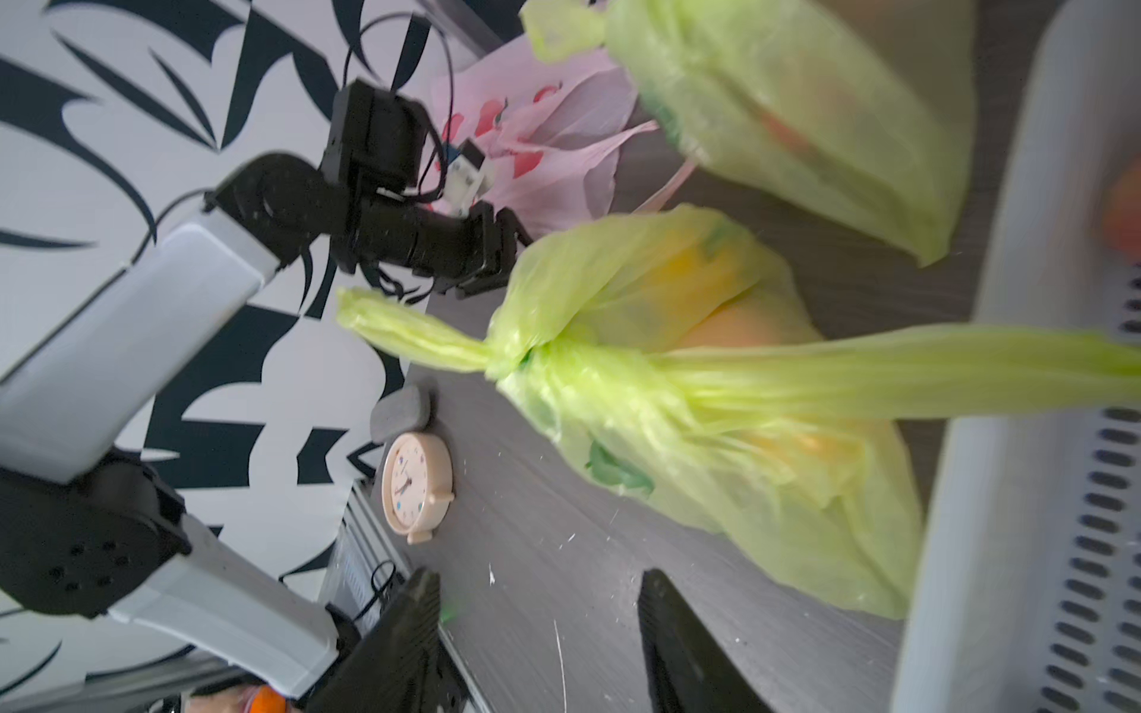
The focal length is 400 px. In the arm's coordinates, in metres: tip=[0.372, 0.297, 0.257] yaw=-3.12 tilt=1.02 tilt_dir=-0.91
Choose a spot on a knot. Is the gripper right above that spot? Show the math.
Knot: pixel (515, 355)
Where the gripper would land: (552, 587)
Gap right in the picture ≈ -0.069 m
Gap up in the picture ≈ 0.080 m
Picture right, in the arm's axes = (cos(yaw), sin(yaw)) = (cos(-3.12), sin(-3.12)) = (-1.000, -0.022)
Picture up, in the arm's axes = (-sin(yaw), cos(yaw)) = (0.022, -1.000)
Move = gap right * picture right + gap up * picture up = -0.069 * (-1.000, -0.022) + 0.080 * (0.022, -1.000) = (0.071, -0.078) m
New position = tip + move = (0.372, 0.297) + (0.071, -0.078) = (0.443, 0.219) m
Length of the move = sqrt(0.071^2 + (-0.078)^2) = 0.105 m
Lined up (within 0.02 m)? 0.105 >= 0.02, so no
